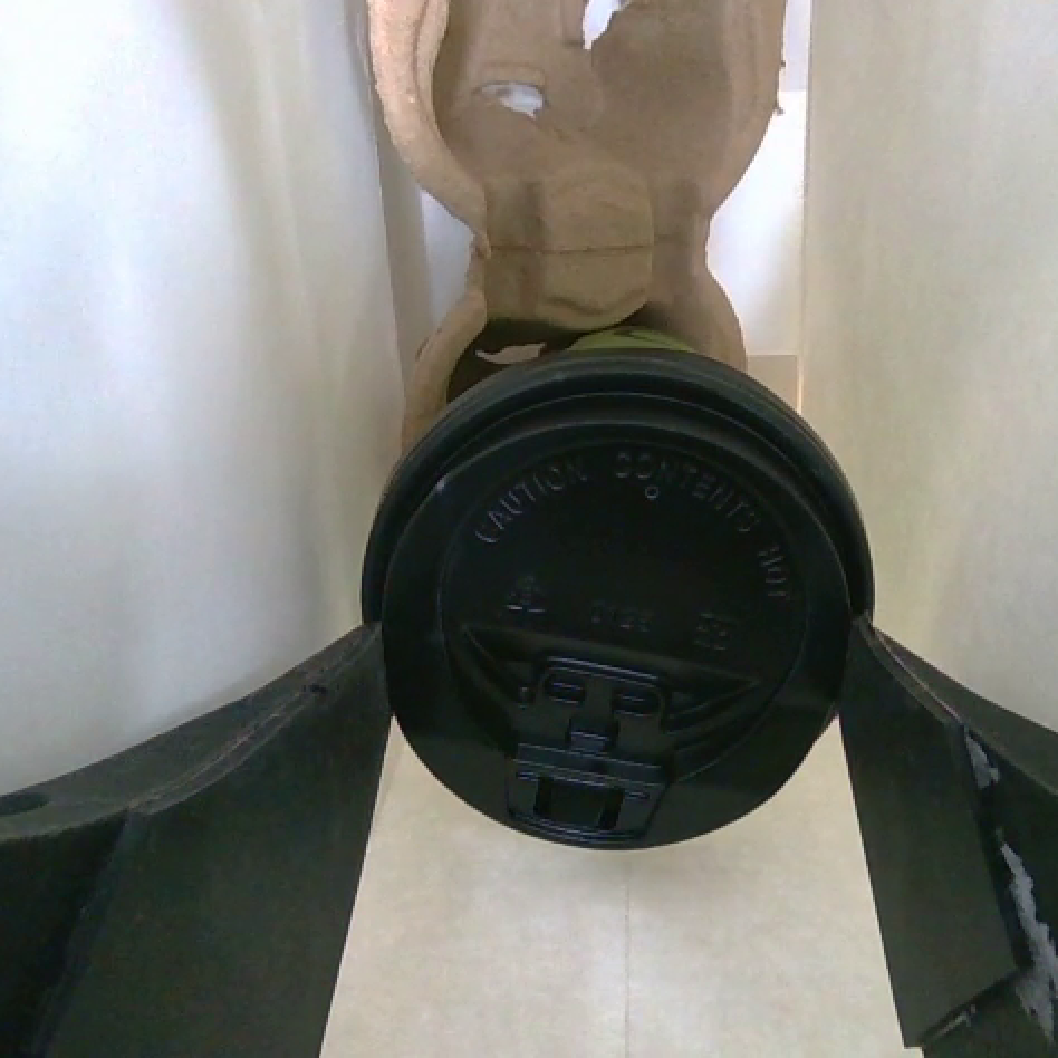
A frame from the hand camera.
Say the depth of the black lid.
The black lid sits about 0.140 m away.
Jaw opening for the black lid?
Close to 0.082 m.
